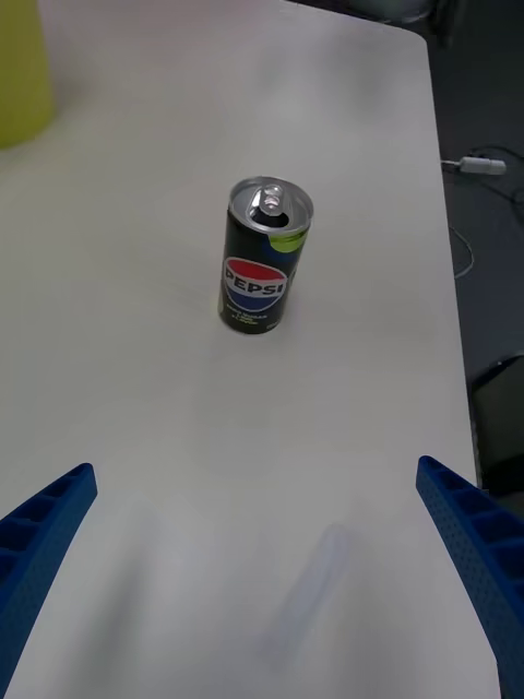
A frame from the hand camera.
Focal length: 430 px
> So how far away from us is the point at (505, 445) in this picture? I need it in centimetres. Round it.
approximately 49cm
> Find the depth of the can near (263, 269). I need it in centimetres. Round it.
approximately 27cm
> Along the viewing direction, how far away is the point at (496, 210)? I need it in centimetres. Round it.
approximately 195cm
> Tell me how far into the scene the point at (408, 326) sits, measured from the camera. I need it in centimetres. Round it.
approximately 36cm
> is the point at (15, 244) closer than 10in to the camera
no
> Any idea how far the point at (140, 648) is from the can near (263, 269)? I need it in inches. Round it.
approximately 9in
